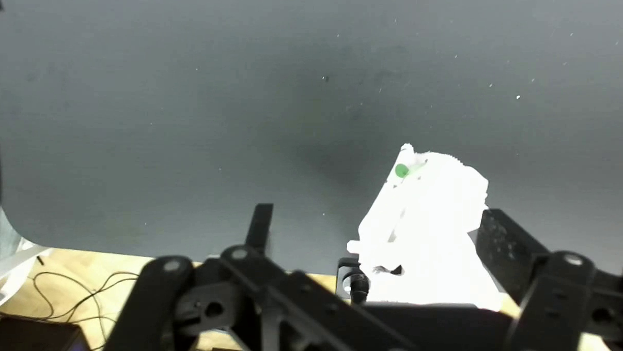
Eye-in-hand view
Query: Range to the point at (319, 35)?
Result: 44.2 cm.
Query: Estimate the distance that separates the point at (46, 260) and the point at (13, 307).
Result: 51.2 cm.
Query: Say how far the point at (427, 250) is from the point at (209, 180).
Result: 39.1 cm.
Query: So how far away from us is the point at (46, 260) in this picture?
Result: 185.6 cm.
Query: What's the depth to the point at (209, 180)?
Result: 56.8 cm.
